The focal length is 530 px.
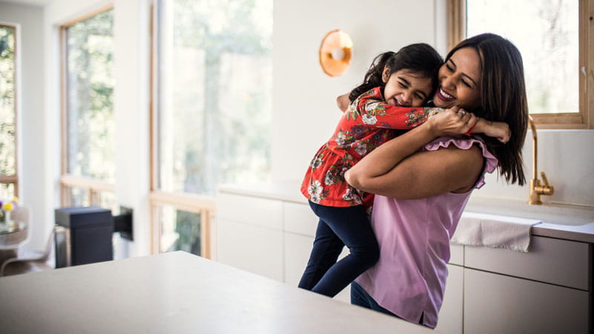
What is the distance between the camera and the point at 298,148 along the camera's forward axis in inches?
121

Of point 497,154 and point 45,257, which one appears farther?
point 45,257

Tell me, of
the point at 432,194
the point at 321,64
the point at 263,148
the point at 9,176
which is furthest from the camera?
the point at 9,176

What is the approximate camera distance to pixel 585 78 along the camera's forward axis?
201cm

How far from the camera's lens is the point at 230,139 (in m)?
3.87

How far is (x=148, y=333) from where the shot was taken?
2.50 feet

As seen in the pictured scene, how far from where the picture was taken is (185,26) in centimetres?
410

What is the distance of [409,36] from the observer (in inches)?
97.3

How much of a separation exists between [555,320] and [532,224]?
0.27m

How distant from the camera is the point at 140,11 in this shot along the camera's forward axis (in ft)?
14.3

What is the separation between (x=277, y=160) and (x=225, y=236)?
66 cm

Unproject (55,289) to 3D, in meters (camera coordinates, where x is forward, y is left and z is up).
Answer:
(0.95, 0.44, -0.22)

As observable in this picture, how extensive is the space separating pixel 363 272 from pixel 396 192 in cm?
28

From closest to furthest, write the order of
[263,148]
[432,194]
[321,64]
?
1. [432,194]
2. [321,64]
3. [263,148]

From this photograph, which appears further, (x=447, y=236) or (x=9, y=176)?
(x=9, y=176)

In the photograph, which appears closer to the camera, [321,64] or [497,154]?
[497,154]

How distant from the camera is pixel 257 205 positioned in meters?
2.52

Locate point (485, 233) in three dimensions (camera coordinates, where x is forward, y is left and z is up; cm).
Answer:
(162, -58, -20)

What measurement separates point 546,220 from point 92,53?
4748mm

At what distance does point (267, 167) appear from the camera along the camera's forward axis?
3.63 meters

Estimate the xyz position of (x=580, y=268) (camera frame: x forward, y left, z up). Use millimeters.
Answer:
(1421, -763, -273)

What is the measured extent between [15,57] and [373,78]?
216 inches

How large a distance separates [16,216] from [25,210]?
9 centimetres
